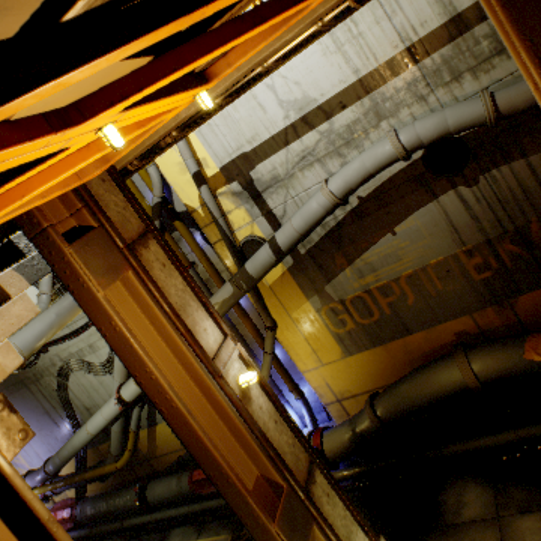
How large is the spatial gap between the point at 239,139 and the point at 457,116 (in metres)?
4.50

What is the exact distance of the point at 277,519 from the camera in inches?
179

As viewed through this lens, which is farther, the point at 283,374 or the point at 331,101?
the point at 283,374

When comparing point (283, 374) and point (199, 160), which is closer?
point (199, 160)

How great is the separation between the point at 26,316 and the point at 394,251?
797 cm

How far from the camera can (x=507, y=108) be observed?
7.52 metres

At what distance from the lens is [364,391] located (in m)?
12.5

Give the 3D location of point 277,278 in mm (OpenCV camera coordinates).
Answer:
(137, 146, 11666)

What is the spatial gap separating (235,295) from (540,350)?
5.94 meters

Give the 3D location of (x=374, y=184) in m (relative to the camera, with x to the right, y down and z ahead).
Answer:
(2.14, -1.82, 9.91)

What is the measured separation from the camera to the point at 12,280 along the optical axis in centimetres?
417

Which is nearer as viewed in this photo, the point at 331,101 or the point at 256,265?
the point at 331,101

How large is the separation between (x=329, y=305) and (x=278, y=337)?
5.57 feet

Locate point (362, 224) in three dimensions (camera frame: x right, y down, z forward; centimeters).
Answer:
(196, -103, 1041)

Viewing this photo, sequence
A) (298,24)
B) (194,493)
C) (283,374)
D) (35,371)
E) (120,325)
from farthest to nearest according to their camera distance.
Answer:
(35,371), (194,493), (283,374), (120,325), (298,24)

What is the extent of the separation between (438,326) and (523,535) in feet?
12.8

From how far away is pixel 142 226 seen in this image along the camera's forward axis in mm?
4655

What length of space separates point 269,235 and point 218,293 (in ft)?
5.84

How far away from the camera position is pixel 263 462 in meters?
4.76

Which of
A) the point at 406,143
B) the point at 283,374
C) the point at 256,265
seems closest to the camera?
the point at 406,143

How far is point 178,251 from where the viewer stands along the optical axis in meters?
12.2

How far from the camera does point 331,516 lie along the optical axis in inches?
212

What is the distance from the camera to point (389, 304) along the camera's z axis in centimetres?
1114
